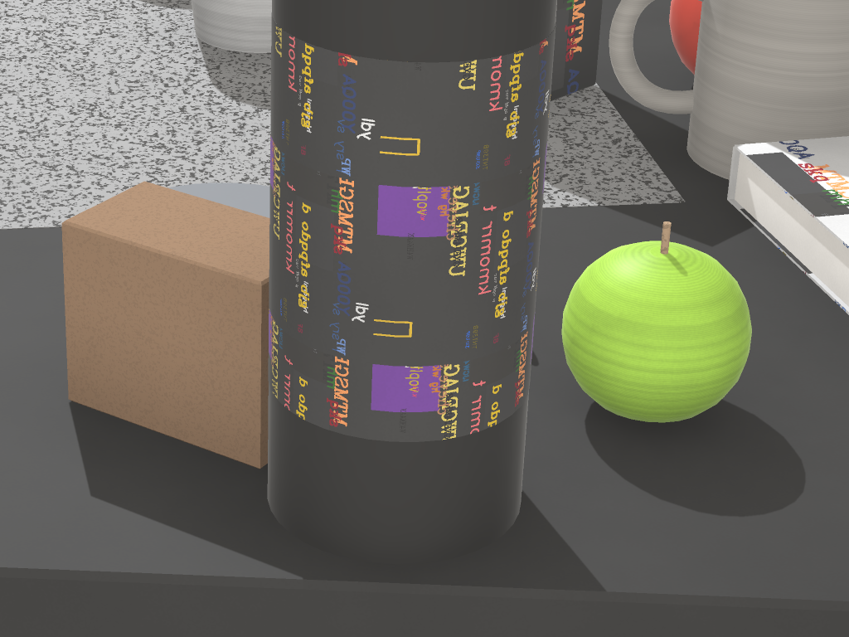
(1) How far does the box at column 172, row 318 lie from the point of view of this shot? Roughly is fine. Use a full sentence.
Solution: Looking through the camera, the box at column 172, row 318 is about 0.63 metres away.
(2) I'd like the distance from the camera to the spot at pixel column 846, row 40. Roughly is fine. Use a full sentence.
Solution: Measured from the camera, the spot at pixel column 846, row 40 is 0.83 metres away.
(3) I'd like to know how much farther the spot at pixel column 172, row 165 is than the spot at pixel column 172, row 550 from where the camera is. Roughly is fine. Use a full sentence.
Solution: The depth offset of the spot at pixel column 172, row 165 relative to the spot at pixel column 172, row 550 is 0.25 metres.
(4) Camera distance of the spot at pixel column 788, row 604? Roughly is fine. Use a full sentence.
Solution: The depth of the spot at pixel column 788, row 604 is 0.59 metres.
